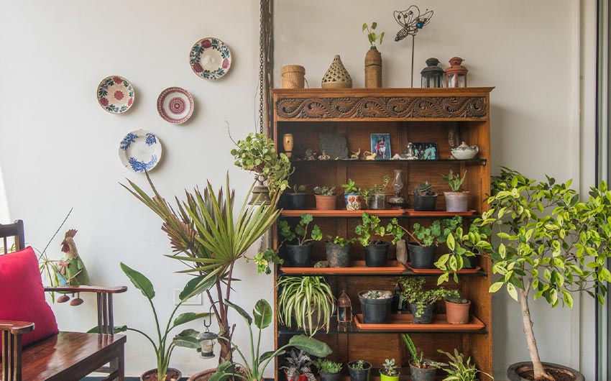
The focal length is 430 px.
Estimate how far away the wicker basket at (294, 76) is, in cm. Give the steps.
Endpoints: (293, 64), (293, 88)
Real size ≈ 15.4 cm
Size in pixels = 88 - 64 = 24 px
Distance from the camera = focal length · real size / size in pixels = 430 · 15.4 / 24 = 275.9 cm
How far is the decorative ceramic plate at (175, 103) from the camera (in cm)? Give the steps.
Endpoints: (156, 104), (194, 104)
Real size ≈ 26.4 cm
Size in pixels = 194 - 156 = 38 px
Distance from the camera = focal length · real size / size in pixels = 430 · 26.4 / 38 = 298.7 cm
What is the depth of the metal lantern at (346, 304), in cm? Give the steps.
Endpoints: (344, 291), (344, 323)
Real size ≈ 20.5 cm
Size in pixels = 323 - 291 = 32 px
Distance from the camera = focal length · real size / size in pixels = 430 · 20.5 / 32 = 275.5 cm
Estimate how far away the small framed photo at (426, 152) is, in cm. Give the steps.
Endpoints: (411, 151), (438, 151)
Real size ≈ 17.6 cm
Size in pixels = 438 - 411 = 27 px
Distance from the camera = focal length · real size / size in pixels = 430 · 17.6 / 27 = 280.3 cm
